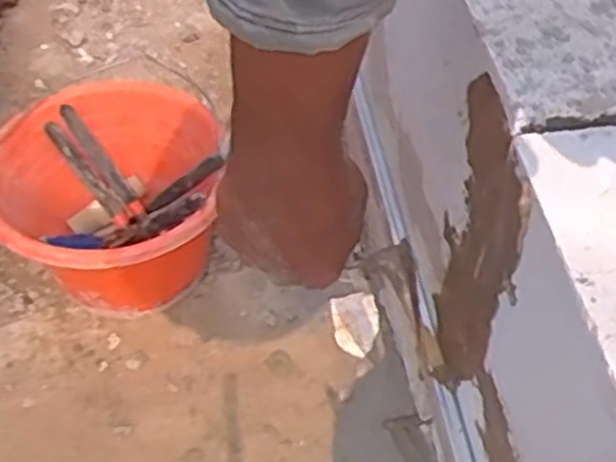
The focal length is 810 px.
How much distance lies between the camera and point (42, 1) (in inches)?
43.43

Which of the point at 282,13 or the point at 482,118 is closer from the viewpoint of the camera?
the point at 282,13

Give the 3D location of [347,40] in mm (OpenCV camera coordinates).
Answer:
(17, -80, 340)

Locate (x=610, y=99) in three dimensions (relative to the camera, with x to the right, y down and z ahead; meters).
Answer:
(0.177, -0.077, 0.469)

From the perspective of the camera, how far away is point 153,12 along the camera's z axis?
1114 mm

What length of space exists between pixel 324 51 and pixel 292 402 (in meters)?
0.501

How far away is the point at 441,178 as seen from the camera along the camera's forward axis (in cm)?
60.0

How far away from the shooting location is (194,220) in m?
0.720

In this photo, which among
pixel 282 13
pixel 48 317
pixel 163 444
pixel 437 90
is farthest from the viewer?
pixel 48 317

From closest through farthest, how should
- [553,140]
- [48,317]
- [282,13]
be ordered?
1. [282,13]
2. [553,140]
3. [48,317]

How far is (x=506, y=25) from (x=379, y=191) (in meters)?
0.279

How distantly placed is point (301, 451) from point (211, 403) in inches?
3.89

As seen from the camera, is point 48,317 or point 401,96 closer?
point 401,96

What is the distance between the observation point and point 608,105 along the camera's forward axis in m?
0.465

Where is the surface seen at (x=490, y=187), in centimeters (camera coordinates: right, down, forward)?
(11.2, -2.7, 49.3)

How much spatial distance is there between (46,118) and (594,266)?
60.0cm

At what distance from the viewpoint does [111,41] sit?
1.072 metres

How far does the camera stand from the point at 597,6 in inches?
20.58

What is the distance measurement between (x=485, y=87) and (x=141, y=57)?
66.4 cm

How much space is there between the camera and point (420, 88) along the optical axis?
621 millimetres

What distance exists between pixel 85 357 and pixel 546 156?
1.737 feet

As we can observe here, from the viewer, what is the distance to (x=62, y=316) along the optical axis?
0.827 metres

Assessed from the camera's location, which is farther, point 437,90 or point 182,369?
point 182,369
